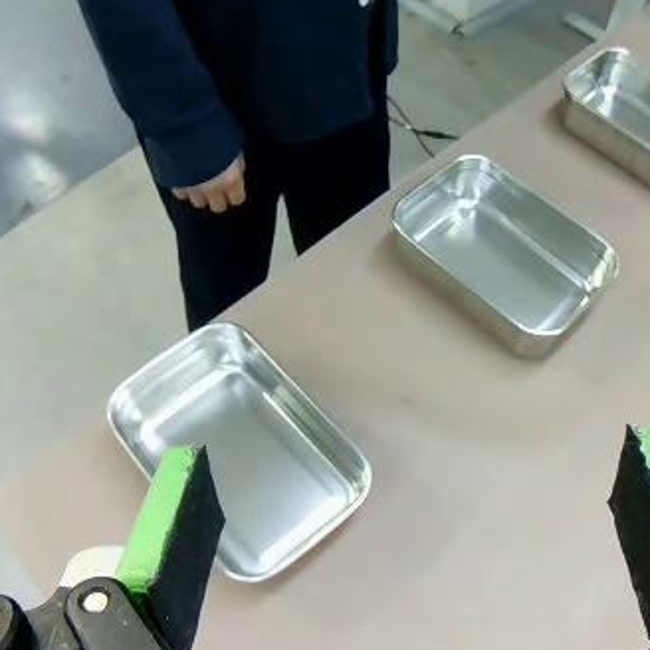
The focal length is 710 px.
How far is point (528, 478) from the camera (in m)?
0.558
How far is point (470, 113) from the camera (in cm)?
205.5
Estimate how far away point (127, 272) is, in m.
1.751
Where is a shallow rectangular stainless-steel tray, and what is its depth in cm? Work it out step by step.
Location: (288, 474)
Opposite edges: (163, 352), (316, 542)
Apparent span = √((316 − 163)² + (542 − 352)²) = 244 px
True span ≈ 19.3 cm
Distance = focal length × true span / apparent span = 710 × 19.3 / 244 = 56.2 cm
